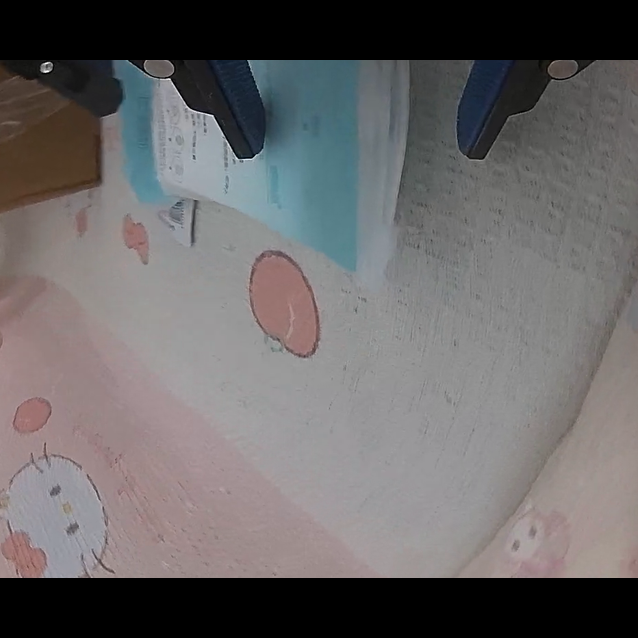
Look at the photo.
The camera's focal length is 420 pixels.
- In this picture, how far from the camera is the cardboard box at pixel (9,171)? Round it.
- Depth: 0.29 metres.
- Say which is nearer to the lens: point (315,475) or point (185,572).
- Point (315,475), it seems.
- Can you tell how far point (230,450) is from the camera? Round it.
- 0.33 metres or so.
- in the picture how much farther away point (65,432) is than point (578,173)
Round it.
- by 0.33 metres
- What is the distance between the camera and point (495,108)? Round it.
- It's about 0.08 metres away.
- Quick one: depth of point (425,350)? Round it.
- I'd estimate 0.17 metres.
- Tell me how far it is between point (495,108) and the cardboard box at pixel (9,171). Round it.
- The distance is about 0.39 metres.
